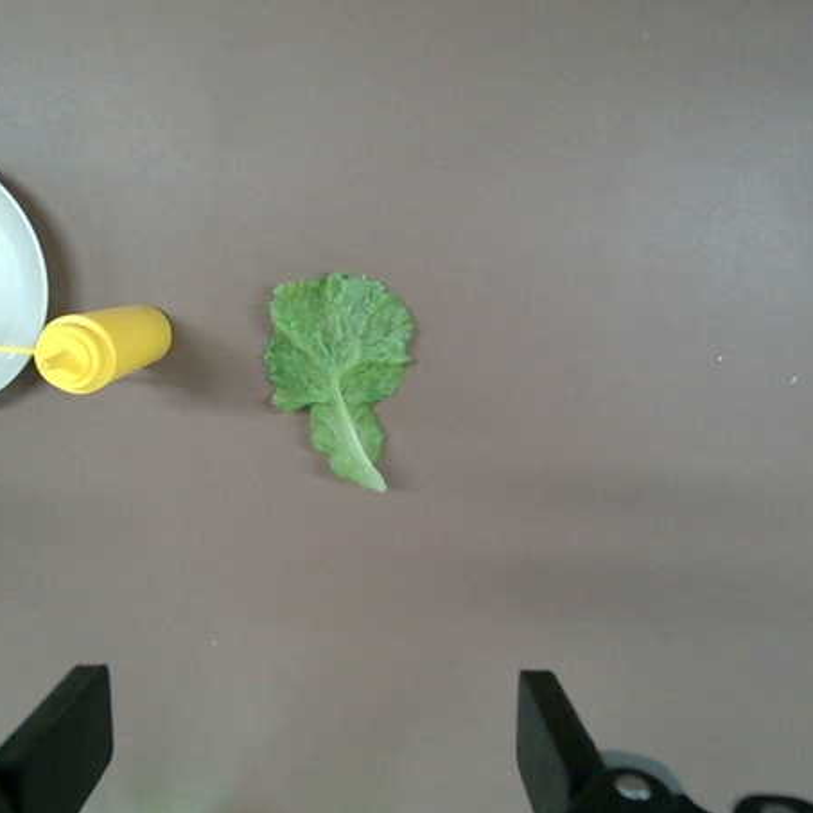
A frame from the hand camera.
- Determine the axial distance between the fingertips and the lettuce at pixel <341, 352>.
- 38.4 centimeters.
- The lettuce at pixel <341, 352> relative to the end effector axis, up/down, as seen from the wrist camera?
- Up 7.9 centimeters.
